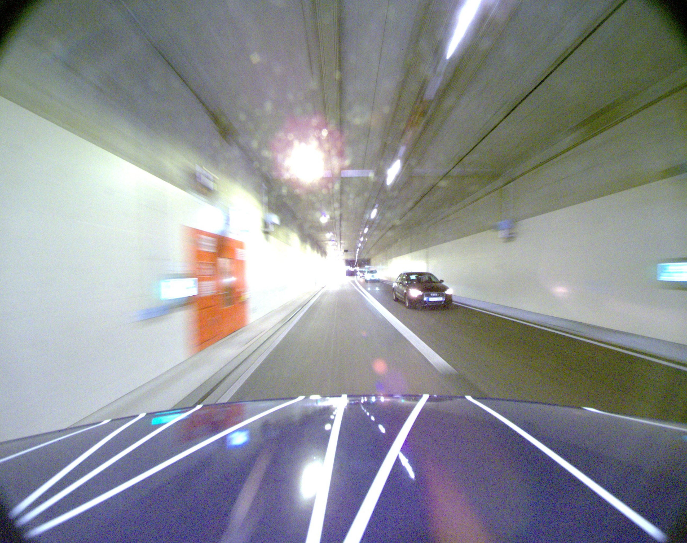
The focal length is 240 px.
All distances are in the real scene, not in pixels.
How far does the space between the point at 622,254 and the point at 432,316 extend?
4.62m

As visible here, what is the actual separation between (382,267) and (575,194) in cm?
3725

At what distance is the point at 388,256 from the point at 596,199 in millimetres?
29316

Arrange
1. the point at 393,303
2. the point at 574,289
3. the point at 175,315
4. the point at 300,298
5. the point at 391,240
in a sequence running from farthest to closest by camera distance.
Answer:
1. the point at 391,240
2. the point at 300,298
3. the point at 393,303
4. the point at 574,289
5. the point at 175,315

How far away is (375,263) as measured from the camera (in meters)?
57.4

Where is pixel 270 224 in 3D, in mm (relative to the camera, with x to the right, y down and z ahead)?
(-2576, -1721, 8347)

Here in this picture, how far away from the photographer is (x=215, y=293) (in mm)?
5384

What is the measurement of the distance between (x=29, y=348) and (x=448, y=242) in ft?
48.5

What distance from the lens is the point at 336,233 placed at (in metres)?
20.7

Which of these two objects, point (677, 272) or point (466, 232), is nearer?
point (677, 272)

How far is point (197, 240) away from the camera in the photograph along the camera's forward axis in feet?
15.6

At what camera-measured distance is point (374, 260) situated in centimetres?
5806

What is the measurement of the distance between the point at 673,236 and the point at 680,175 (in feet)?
3.48

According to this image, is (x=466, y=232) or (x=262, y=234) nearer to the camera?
(x=262, y=234)

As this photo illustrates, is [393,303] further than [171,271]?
Yes

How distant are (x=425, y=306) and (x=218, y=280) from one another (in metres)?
7.81

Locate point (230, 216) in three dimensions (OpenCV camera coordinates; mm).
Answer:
(-2757, -1377, 5796)

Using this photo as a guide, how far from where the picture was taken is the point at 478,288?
10.8 meters

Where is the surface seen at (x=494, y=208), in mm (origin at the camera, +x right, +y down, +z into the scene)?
(5860, -2575, 9438)

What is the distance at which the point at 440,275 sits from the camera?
50.1ft

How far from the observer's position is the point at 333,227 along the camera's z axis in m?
18.4

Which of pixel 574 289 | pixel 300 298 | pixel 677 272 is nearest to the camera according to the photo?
pixel 677 272

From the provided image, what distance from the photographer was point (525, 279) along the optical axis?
794 centimetres
